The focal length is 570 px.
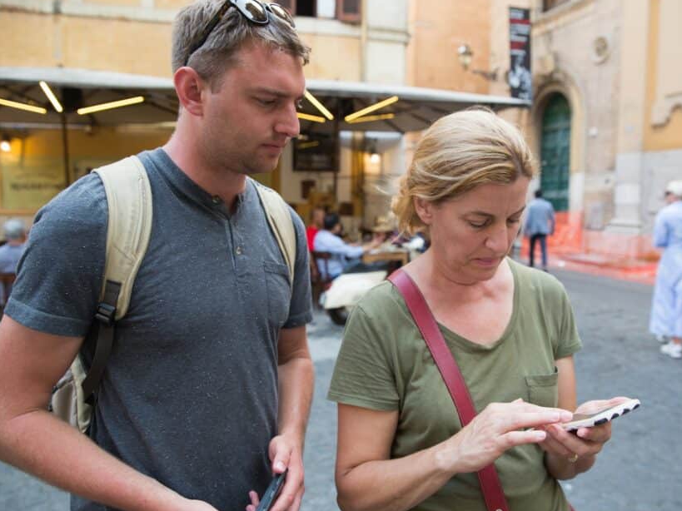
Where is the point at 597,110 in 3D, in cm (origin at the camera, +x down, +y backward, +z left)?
(-410, -1588, -724)

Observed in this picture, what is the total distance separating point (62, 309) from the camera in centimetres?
121

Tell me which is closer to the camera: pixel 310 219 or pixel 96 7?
pixel 96 7

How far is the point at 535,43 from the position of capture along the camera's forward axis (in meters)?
18.5

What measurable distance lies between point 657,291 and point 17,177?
13.0 m

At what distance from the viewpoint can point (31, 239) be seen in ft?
4.03

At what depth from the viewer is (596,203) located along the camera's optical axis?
16.0 metres

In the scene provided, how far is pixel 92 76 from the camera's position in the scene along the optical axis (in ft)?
26.3

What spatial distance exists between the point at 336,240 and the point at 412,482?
23.8ft

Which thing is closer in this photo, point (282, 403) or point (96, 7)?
point (282, 403)

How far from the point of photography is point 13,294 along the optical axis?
4.01ft

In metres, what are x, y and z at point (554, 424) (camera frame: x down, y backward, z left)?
(0.38, -1.28, -0.49)

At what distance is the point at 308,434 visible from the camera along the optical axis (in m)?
4.39

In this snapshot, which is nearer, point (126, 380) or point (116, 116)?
point (126, 380)

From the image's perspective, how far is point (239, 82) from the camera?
1.33m

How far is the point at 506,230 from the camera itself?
148cm

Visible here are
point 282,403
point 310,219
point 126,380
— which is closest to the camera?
point 126,380

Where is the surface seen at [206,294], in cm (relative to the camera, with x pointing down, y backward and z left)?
(9, -136, 31)

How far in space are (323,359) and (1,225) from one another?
10.3 meters

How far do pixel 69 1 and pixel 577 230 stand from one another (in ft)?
44.7

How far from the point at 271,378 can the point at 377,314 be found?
336 millimetres

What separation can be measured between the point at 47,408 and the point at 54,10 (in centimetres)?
1110

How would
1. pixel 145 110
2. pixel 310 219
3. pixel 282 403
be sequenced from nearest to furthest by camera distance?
pixel 282 403 < pixel 145 110 < pixel 310 219
